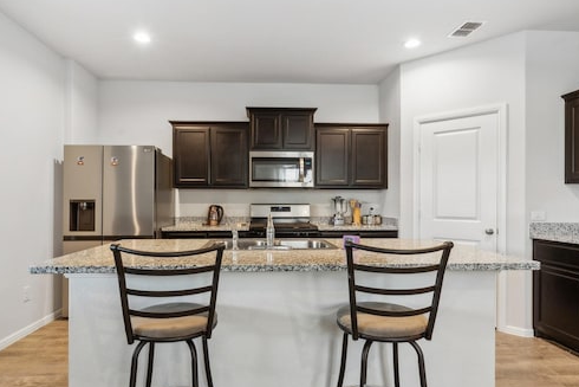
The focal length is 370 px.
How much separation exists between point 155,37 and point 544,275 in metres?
4.08

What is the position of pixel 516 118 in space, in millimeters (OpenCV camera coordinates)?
(2060, -675, 3467)

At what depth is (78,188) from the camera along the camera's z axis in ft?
12.0

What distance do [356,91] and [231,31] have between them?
2144 millimetres

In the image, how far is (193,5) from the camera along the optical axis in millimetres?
2888

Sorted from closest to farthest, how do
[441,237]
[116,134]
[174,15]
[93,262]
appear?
[93,262] → [174,15] → [441,237] → [116,134]

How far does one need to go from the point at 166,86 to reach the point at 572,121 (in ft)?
14.4

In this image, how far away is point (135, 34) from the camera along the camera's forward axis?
3.37m

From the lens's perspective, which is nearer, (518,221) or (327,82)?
(518,221)

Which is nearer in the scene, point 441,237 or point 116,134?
point 441,237

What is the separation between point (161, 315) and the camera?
1.52m

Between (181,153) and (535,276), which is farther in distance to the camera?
(181,153)

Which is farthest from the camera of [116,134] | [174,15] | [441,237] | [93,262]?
[116,134]

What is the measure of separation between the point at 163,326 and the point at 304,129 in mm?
3279

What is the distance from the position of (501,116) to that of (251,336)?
121 inches

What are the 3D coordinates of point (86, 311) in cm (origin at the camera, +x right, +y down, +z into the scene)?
(-101, 59, 178)

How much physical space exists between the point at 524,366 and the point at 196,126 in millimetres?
3878

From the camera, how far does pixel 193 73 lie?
4.44 meters

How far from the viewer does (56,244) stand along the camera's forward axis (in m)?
3.69

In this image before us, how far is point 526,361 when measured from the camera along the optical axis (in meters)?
2.86

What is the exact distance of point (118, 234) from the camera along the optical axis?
12.3ft

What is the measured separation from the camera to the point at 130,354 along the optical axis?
70.9 inches

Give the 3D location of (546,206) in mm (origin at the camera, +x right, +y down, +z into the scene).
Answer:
(2313, 119, 3444)
